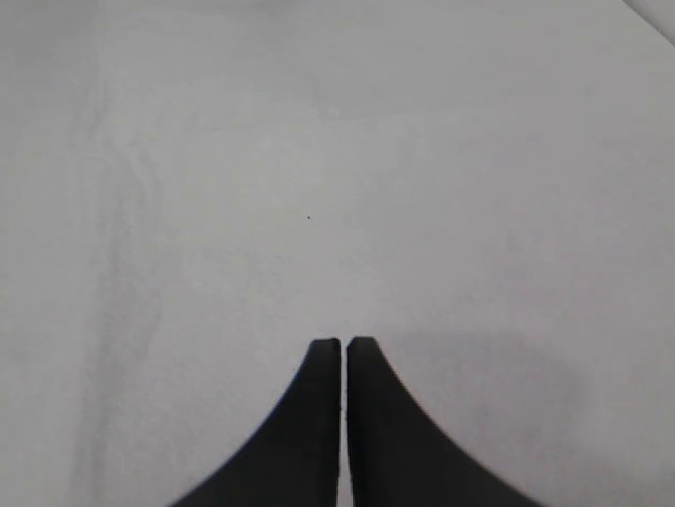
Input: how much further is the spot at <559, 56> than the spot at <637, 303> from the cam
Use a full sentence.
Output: The front-to-back separation from the spot at <637, 303> back to the spot at <559, 56> is 12.6 centimetres.
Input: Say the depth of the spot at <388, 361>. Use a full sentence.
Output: In camera coordinates, the spot at <388, 361> has a depth of 22.4 centimetres.
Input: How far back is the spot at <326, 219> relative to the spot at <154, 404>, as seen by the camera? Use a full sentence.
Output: From the camera, the spot at <326, 219> is more distant than the spot at <154, 404> by 6.3 centimetres.
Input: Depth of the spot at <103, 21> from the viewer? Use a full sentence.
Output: Seen from the camera, the spot at <103, 21> lies at a depth of 37.3 centimetres.
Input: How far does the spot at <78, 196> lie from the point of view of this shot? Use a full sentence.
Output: The spot at <78, 196> is at a depth of 27.2 centimetres.
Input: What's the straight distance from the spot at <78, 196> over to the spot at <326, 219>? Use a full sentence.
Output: In the real scene, the spot at <78, 196> and the spot at <326, 219> are separated by 12.6 centimetres, point to point.
